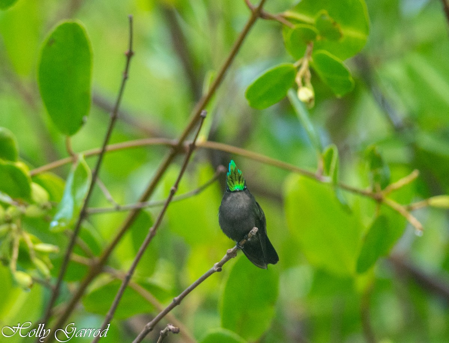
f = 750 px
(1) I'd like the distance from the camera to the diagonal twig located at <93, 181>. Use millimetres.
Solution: 558 millimetres.
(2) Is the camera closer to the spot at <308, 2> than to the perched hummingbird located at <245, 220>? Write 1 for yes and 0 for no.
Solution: 0
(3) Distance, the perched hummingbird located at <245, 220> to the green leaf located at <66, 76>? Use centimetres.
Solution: 23.9 centimetres.
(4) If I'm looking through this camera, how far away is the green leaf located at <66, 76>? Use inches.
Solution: 24.2 inches.
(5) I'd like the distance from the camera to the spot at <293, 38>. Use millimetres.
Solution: 577 millimetres.
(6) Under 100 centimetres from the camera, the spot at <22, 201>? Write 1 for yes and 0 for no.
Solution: 1
